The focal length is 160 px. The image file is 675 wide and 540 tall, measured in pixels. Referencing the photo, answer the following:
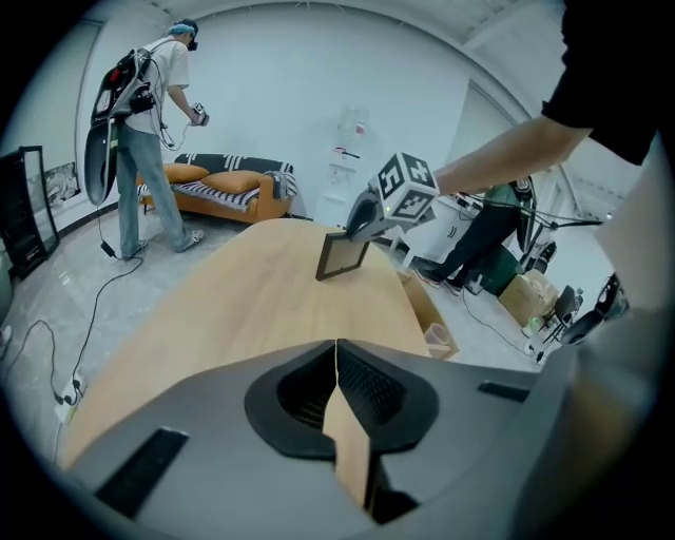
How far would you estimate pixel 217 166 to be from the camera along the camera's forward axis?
134.1cm

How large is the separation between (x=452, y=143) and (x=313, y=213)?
1.95 metres

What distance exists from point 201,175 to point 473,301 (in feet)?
10.31

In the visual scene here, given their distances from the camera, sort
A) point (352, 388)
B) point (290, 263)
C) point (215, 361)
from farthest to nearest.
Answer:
point (290, 263) > point (215, 361) > point (352, 388)

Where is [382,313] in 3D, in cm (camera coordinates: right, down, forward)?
(10.0, 10.2, 31.8)

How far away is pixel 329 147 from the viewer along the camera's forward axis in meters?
1.41

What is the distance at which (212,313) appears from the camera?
209 millimetres

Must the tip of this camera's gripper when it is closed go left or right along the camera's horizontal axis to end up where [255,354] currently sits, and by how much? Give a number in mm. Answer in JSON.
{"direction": "left", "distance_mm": 114}

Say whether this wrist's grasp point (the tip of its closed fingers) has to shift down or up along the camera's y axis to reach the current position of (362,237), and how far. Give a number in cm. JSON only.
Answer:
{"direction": "up", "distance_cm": 11.0}

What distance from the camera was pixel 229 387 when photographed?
5.0 centimetres

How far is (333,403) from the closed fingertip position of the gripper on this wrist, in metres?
0.13

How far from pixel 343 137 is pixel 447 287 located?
1821mm

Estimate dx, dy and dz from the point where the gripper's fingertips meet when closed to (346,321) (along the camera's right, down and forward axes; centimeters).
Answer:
(1.4, 4.9, 17.0)

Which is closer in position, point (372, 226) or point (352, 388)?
point (352, 388)

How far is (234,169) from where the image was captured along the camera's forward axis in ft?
4.53

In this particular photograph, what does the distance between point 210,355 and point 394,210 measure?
32.4 centimetres

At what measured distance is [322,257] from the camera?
324 millimetres

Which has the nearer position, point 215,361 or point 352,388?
point 352,388

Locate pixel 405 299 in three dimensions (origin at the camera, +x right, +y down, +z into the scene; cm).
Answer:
(18.1, 8.7, 38.3)

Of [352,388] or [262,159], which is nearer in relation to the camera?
[352,388]

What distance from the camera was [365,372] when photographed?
0.07 meters

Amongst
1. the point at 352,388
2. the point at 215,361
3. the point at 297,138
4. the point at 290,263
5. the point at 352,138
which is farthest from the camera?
the point at 297,138

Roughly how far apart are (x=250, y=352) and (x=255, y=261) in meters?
0.22

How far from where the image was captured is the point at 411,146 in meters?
1.38

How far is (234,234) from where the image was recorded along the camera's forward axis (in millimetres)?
1263

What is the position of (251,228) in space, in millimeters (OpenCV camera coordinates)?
(-267, -119, 472)

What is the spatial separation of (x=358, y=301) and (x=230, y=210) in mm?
1248
